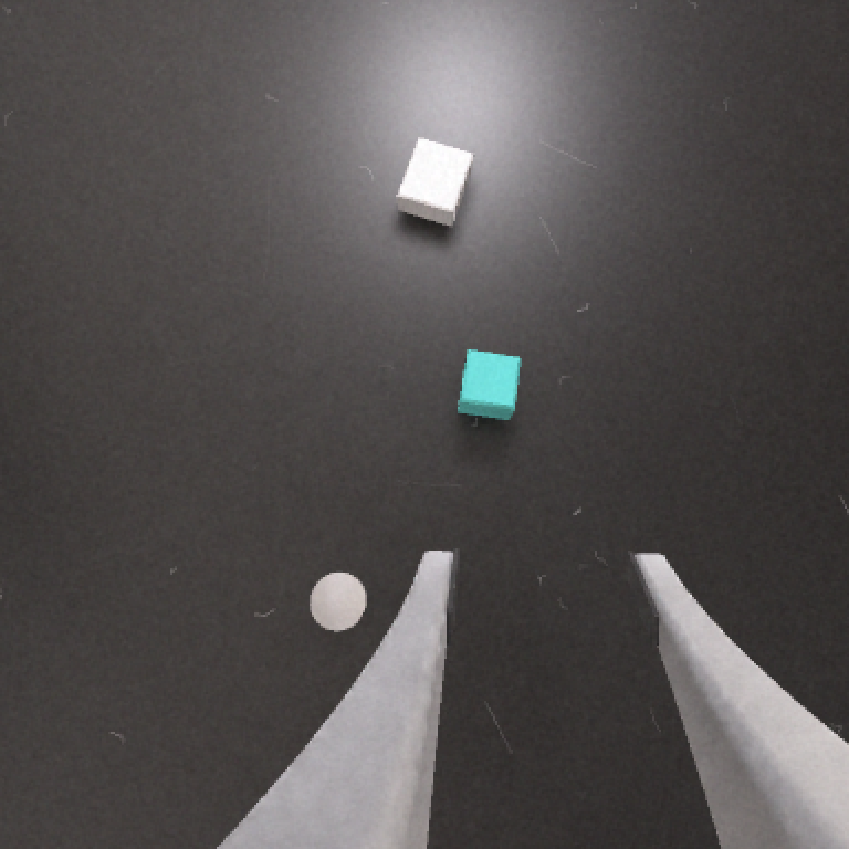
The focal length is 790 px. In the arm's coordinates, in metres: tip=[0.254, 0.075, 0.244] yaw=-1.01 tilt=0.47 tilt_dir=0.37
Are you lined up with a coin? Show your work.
Coin: pixel (337, 602)
Spot straight below the gripper: (470, 581)
Error right in the picture ≈ -0.059 m
Error up in the picture ≈ -0.010 m
Picture right, in the arm's axes = (cos(yaw), sin(yaw)) = (cos(-1.01), sin(-1.01)) = (0.532, -0.847)
Picture up, in the arm's axes = (-sin(yaw), cos(yaw)) = (0.847, 0.532)
Move = error right × picture right + error up × picture up = -0.059 × (0.532, -0.847) + (-0.010) × (0.847, 0.532) = (-0.040, 0.045) m
Target = tip + move = (0.254, 0.075) + (-0.040, 0.045) = (0.214, 0.120) m
Distance to move = √((-0.040)² + 0.045²) = 0.060 m
Lined up (within 0.02 m)? 0.060 ≥ 0.02, so no
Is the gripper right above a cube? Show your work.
Cube: pixel (489, 385)
Spot straight below the gripper: (470, 581)
Error right in the picture ≈ 0.005 m
Error up in the picture ≈ 0.084 m
Picture right, in the arm's axes = (cos(yaw), sin(yaw)) = (cos(-1.01), sin(-1.01)) = (0.532, -0.847)
Picture up, in the arm's axes = (-sin(yaw), cos(yaw)) = (0.847, 0.532)
Move = error right × picture right + error up × picture up = 0.005 × (0.532, -0.847) + 0.084 × (0.847, 0.532) = (0.074, 0.040) m
Target = tip + move = (0.254, 0.075) + (0.074, 0.040) = (0.328, 0.115) m
Distance to move = √(0.074² + 0.040²) = 0.084 m
Lined up (within 0.02 m)? 0.084 ≥ 0.02, so no
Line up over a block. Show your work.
Block: pixel (434, 182)
Spot straight below the gripper: (470, 581)
Error right in the picture ≈ -0.024 m
Error up in the picture ≈ 0.190 m
Picture right, in the arm's axes = (cos(yaw), sin(yaw)) = (cos(-1.01), sin(-1.01)) = (0.532, -0.847)
Picture up, in the arm's axes = (-sin(yaw), cos(yaw)) = (0.847, 0.532)
Move = error right × picture right + error up × picture up = -0.024 × (0.532, -0.847) + 0.190 × (0.847, 0.532) = (0.148, 0.121) m
Target = tip + move = (0.254, 0.075) + (0.148, 0.121) = (0.402, 0.196) m
Distance to move = √(0.148² + 0.121²) = 0.191 m
Lined up before the move (within 0.02 m)? 0.191 ≥ 0.02, so no
